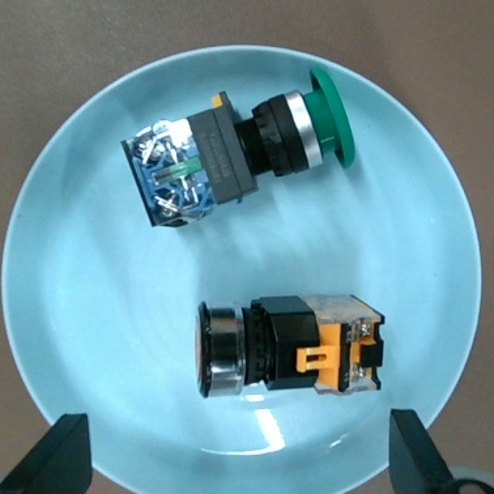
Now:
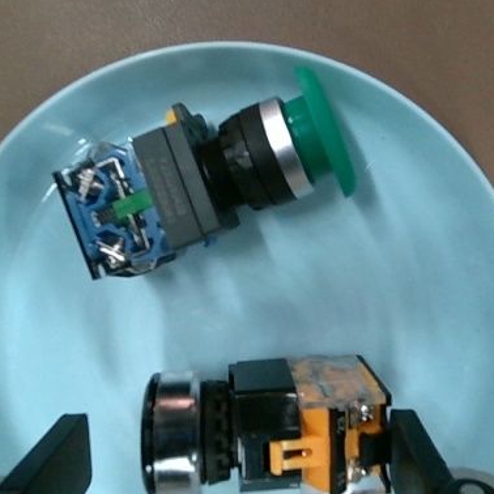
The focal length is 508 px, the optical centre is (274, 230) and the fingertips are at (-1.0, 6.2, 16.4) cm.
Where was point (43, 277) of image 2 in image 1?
[91, 229]
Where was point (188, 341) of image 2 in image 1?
[216, 282]
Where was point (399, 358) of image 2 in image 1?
[376, 298]
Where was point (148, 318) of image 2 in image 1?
[181, 263]
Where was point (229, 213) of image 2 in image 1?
[254, 179]
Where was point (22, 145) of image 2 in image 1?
[85, 120]
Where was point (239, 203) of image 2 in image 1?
[266, 170]
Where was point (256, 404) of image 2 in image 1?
[286, 322]
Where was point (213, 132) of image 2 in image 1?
[241, 115]
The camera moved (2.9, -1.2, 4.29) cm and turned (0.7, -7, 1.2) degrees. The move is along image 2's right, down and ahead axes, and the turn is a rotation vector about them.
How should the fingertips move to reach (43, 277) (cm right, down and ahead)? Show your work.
Match in image 1: (91, 229)
Lens distortion: small
With the camera's turn undone = (91, 229) rotated by (-0.7, 7, -1.2) degrees = (159, 238)
Shift in x = 159 - 43 = 116 px
Pixels from centre = 159 - 274 = -115 px
Depth = (focal length * move right - pixels from centre * move ahead) / shift = (508 * 2.9 - (-115) * 4.29) / 116 = (1473.2 - (-493.35)) / 116 = 1966.55 / 116 = 17.0 cm
Right of the camera = (x - centre x) * depth / focal length = (43 - 274) * 17.0 / 508 = -7.7 cm
Down from the camera = (y - centre y) * depth / focal length = (277 - 230) * 17.0 / 508 = 1.6 cm
From the fingertips = (right, down, depth) - fingertips = (-7.7, 1.6, 17.0) - (-1.0, 6.2, 16.4) = (-6.7, -4.6, 0.6) cm
Is that point where the fingertips would close? no
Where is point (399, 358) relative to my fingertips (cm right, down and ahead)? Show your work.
Match in image 1: (376, 298)
Lens distortion: small
With the camera's turn undone = (376, 298) rotated by (-0.7, 7, -1.2) degrees = (444, 304)
Shift in y = 304 - 358 = -54 px
Pixels from centre = 304 - 230 = 74 px
Depth = (focal length * move down - pixels from centre * move ahead) / shift = (508 * (-1.2) - 74 * 4.29) / (-54) = (-609.6 - 317.46) / (-54) = -927.06 / (-54) = 17.2 cm
Right of the camera = (x - centre x) * depth / focal length = (399 - 274) * 17.2 / 508 = 4.2 cm
Down from the camera = (y - centre y) * depth / focal length = (358 - 230) * 17.2 / 508 = 4.3 cm
From the fingertips = (right, down, depth) - fingertips = (4.2, 4.3, 17.2) - (-1.0, 6.2, 16.4) = (5.2, -1.9, 0.8) cm
Is that point where the fingertips would close? no
